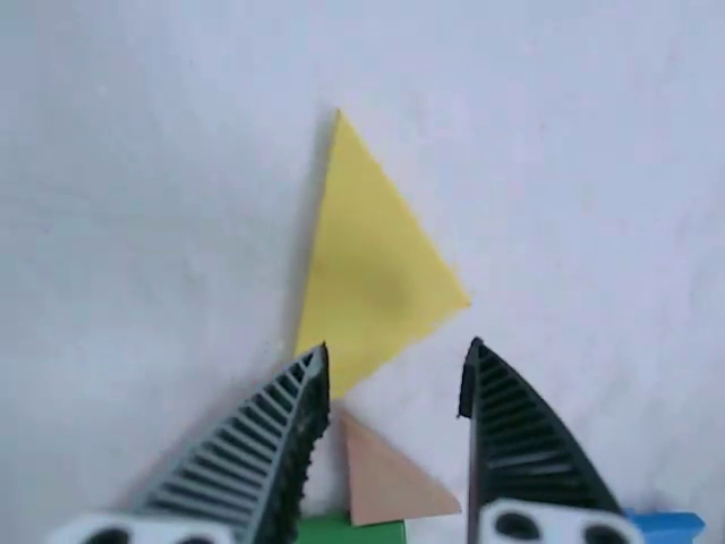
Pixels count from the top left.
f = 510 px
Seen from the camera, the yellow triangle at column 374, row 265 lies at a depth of 14.4cm.
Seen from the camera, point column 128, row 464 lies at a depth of 15.3cm.
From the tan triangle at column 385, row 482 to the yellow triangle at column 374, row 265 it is 6.1cm.
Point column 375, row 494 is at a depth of 14.5cm.
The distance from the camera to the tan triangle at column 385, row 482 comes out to 14.6cm.
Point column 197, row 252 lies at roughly 15.0cm from the camera.
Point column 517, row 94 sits 15.1cm from the camera.
